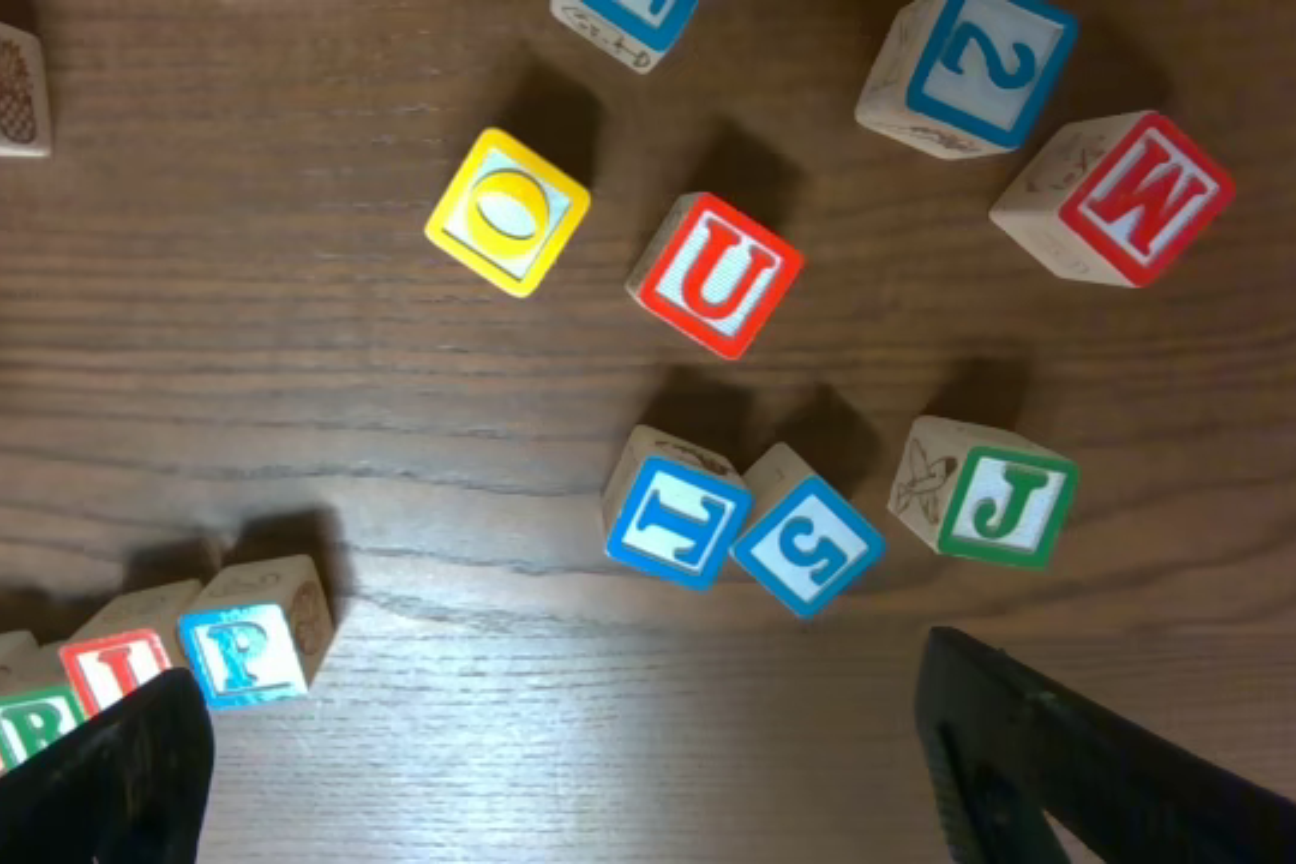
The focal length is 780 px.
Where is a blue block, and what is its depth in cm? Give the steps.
Pixel: (810, 550)
Opposite edges: (769, 588), (851, 507)
Size in pixels = √((851 - 769)² + (588 - 507)²) = 115 px
Actual size ≈ 3.0 cm
Distance from the camera = focal length · actual size / size in pixels = 780 · 3.0 / 115 = 20.3 cm
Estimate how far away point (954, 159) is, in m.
0.201
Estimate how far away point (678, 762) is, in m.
0.256
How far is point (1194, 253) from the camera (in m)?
0.210
